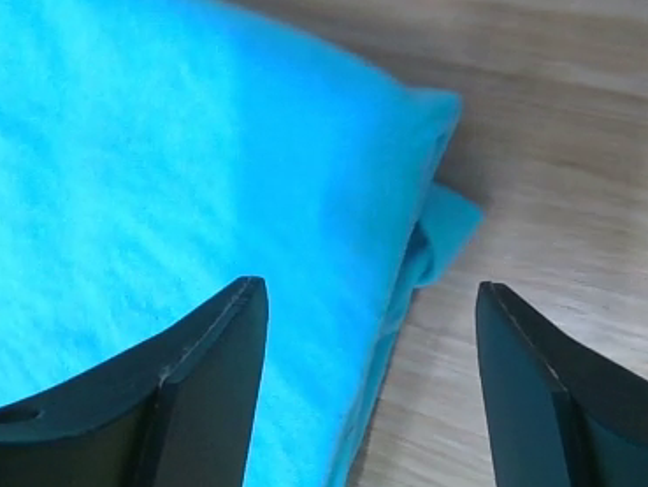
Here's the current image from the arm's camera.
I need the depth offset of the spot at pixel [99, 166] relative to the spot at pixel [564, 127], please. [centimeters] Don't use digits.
four centimetres
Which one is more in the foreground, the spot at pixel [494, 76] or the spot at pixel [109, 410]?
the spot at pixel [109, 410]
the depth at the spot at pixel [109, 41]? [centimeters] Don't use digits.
twenty centimetres
